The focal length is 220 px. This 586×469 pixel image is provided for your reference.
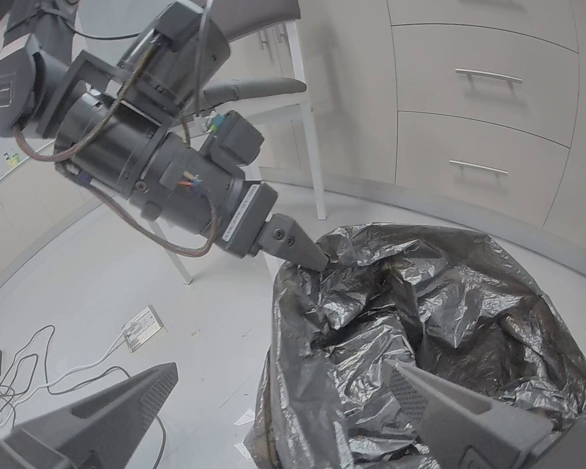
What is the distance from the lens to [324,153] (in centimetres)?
76.1

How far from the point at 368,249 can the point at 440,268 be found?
0.07 metres

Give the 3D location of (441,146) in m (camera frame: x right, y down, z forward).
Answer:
(0.392, -0.237, 0.499)

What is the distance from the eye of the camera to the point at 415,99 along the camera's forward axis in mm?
474

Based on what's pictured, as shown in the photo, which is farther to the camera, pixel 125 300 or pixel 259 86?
pixel 125 300

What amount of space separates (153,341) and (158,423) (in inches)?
8.37

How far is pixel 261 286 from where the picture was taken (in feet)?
1.81

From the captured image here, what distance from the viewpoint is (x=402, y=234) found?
17.7 centimetres

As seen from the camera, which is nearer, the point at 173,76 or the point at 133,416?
the point at 133,416

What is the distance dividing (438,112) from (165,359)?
89.9 centimetres

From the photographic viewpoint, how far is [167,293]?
1.887 feet

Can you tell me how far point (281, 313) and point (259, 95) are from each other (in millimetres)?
303

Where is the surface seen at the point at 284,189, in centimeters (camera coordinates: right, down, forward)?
(-3.8, -20.9, 101.0)

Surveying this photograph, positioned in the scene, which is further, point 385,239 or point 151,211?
point 385,239

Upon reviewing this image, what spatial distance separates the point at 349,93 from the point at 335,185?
0.37 m

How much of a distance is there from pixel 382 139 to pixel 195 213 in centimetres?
62.8

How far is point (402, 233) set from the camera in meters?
0.18

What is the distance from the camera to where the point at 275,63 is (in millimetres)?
641

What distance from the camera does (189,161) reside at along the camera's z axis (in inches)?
4.80

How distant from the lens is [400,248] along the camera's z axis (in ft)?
0.56

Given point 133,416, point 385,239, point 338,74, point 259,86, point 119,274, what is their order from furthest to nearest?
point 119,274 → point 338,74 → point 259,86 → point 385,239 → point 133,416

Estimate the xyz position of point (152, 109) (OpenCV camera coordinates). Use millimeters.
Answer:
(-81, -76, 104)

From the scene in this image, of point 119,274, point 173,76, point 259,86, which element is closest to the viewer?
point 173,76
